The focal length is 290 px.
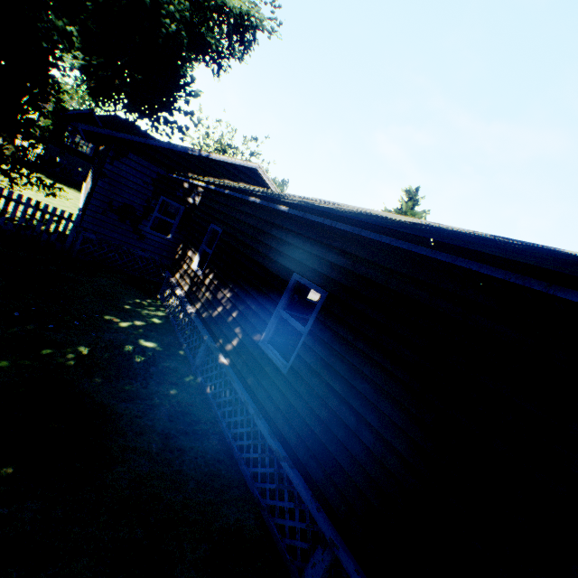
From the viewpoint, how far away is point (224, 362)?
20.8 feet

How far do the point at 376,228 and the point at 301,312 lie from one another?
13032mm

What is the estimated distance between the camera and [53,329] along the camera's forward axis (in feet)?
21.1

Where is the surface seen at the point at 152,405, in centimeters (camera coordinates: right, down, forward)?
(-268, 229, 566)

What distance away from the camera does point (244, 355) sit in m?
6.02

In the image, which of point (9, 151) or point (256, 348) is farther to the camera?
point (9, 151)

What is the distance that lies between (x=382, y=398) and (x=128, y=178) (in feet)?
38.7

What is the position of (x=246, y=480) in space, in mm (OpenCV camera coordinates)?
(-749, 3333, 5043)

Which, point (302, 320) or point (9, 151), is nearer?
point (302, 320)

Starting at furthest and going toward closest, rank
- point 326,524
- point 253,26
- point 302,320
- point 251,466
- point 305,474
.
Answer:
point 253,26, point 302,320, point 251,466, point 305,474, point 326,524

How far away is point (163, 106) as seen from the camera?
23500 millimetres

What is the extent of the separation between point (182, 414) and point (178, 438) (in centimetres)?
66

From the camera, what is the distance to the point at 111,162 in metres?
10.6

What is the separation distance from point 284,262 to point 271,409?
9.20 ft

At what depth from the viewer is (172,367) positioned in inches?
285

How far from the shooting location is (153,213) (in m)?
11.9

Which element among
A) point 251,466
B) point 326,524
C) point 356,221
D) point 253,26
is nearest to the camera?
point 356,221

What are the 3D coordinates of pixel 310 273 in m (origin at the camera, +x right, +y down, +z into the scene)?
(0.39, -0.29, 5.26)

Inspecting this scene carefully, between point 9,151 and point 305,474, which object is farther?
point 9,151

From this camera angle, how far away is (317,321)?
15.7ft

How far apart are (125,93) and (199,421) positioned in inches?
1239

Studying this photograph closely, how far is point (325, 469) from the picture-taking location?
392 centimetres

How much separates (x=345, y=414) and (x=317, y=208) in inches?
111
